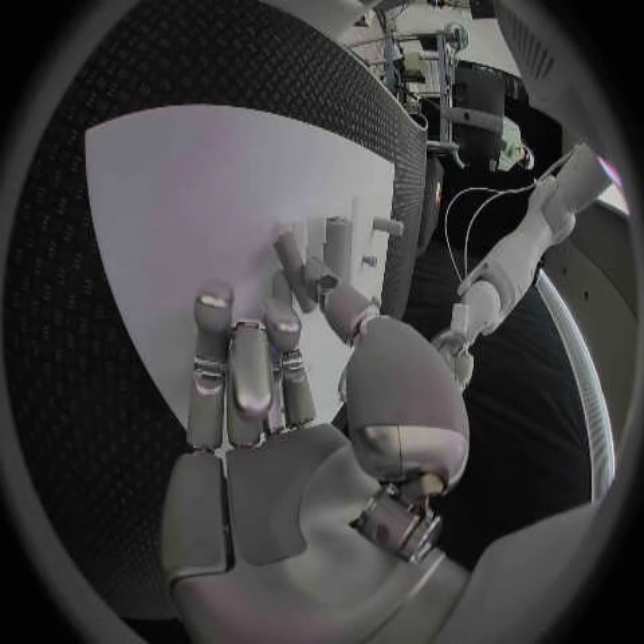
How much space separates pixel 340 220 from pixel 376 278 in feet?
0.653

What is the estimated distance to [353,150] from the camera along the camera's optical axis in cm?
16.5

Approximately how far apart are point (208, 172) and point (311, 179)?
86mm

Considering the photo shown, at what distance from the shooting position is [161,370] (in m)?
0.084

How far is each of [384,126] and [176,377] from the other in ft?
1.181

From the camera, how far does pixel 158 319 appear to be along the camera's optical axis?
77mm

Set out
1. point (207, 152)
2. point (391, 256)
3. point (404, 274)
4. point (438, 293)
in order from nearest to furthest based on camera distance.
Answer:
point (207, 152) → point (391, 256) → point (404, 274) → point (438, 293)

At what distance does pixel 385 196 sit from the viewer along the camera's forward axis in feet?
0.864

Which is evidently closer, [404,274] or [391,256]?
[391,256]

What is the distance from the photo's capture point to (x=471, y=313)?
0.272 metres

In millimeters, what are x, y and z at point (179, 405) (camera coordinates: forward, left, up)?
(97, 95, -47)

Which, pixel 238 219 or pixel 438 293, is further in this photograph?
pixel 438 293

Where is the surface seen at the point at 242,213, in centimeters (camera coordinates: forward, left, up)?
(10.0, 4.7, 5.4)

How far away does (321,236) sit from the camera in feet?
0.536

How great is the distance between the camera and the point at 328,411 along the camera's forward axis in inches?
12.38

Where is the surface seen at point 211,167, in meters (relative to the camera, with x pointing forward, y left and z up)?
(0.076, 0.059, 0.069)

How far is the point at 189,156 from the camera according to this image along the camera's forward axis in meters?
0.065

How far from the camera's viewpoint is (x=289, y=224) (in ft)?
0.432

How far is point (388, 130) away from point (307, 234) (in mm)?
244

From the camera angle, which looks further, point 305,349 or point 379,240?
point 379,240

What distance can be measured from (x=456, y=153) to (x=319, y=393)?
1.319 metres

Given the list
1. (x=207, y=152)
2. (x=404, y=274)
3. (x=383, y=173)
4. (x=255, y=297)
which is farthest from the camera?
(x=404, y=274)

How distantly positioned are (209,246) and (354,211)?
0.165m
